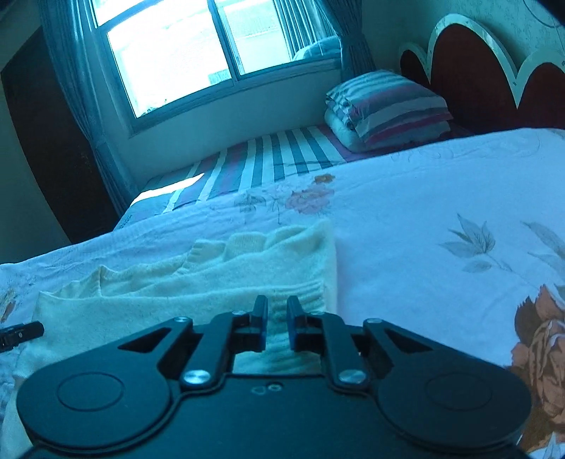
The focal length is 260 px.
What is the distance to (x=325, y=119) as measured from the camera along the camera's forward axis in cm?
158.6

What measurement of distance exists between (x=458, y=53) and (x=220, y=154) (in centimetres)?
165.0

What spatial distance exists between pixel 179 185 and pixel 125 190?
62.5 centimetres

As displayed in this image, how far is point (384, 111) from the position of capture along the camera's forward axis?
100.2 centimetres

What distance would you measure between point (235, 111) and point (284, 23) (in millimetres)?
1835

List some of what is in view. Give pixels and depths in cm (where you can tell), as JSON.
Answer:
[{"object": "bright window", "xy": [176, 53]}, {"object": "striped mattress", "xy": [268, 155], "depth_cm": 145.0}, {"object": "red scalloped headboard", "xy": [469, 67], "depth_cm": 78.4}]

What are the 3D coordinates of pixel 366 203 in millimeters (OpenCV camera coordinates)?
(99, -40, 274)

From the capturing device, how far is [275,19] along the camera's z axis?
2.314 metres

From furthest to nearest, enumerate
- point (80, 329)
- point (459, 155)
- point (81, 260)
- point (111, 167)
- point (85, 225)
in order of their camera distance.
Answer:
point (85, 225), point (111, 167), point (81, 260), point (459, 155), point (80, 329)

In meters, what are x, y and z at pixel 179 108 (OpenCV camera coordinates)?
(-0.708, -0.960, 1.654)

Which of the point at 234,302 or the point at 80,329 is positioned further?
the point at 80,329

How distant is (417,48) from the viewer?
1.114 metres

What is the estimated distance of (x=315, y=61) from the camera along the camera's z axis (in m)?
1.524

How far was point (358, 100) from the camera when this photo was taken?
3.500 ft

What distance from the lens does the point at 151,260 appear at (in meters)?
0.305

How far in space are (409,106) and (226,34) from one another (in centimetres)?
135.0

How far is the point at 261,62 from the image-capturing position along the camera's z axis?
2.544 metres

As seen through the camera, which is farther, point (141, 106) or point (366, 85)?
point (141, 106)
